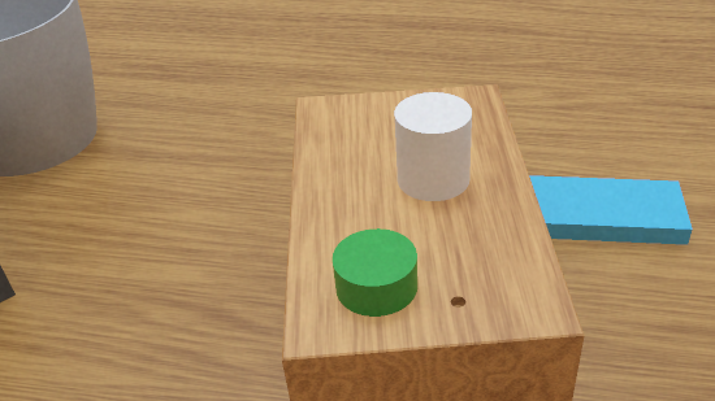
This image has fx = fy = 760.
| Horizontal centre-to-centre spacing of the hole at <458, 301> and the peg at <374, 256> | 25 mm |
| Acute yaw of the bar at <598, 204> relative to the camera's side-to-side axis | 8 deg |
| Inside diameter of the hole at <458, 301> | 4 mm |
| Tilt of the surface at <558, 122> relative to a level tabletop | 0 deg |
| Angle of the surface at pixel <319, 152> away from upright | 90 deg |
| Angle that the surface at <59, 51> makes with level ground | 85 deg |
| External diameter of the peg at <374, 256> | 25 mm |
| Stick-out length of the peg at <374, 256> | 12 mm |
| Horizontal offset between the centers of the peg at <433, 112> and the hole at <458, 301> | 61 mm |
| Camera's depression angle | 38 deg |
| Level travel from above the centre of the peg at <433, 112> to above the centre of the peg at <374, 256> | 57 mm |
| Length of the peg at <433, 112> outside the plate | 28 mm |
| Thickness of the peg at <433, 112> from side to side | 26 mm |
